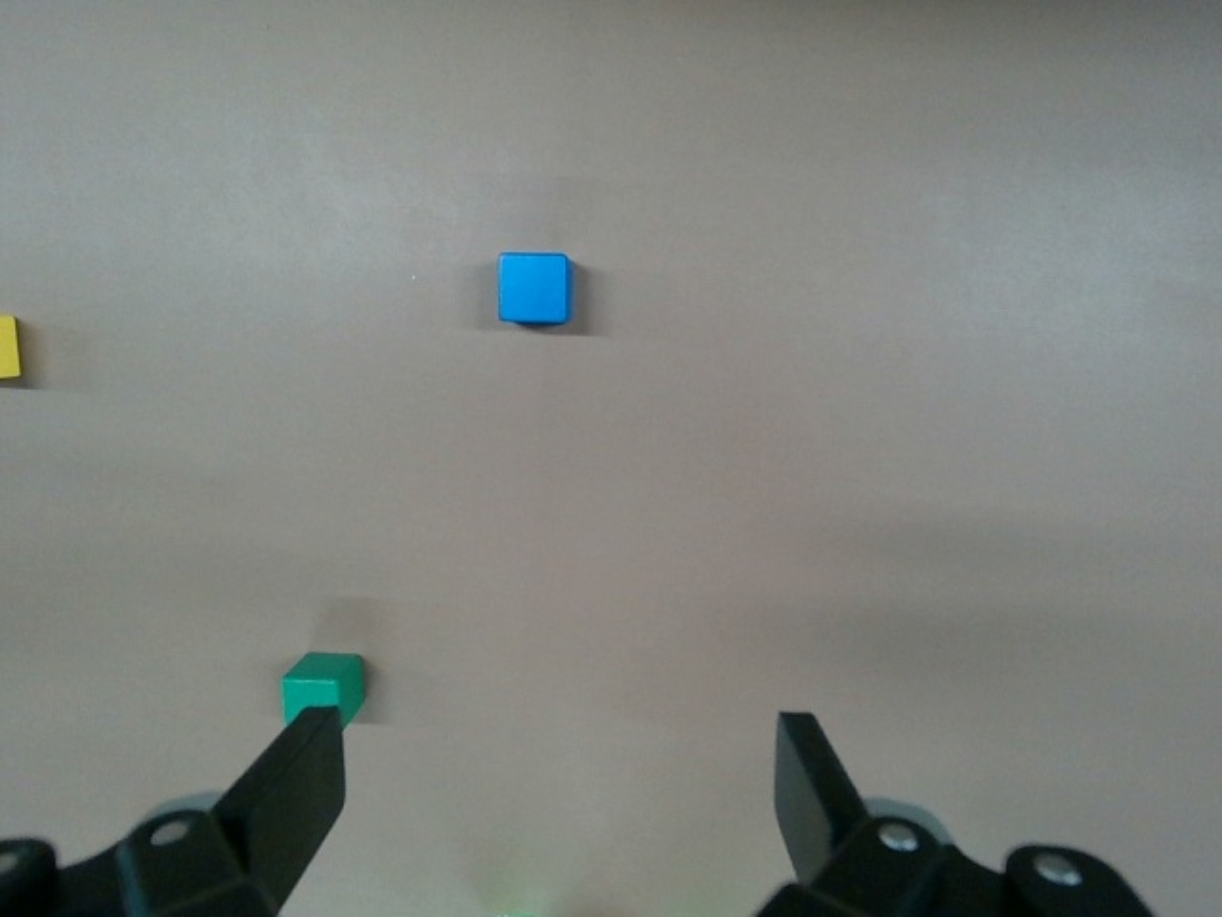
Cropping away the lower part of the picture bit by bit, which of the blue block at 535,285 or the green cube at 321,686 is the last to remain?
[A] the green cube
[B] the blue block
B
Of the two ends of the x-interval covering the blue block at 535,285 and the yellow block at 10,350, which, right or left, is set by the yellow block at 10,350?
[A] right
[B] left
B
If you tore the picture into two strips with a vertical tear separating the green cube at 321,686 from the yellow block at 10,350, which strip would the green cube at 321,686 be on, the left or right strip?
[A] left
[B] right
B
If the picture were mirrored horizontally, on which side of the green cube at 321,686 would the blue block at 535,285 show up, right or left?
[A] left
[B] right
A
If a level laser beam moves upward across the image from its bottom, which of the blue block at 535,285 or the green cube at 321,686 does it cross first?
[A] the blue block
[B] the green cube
B
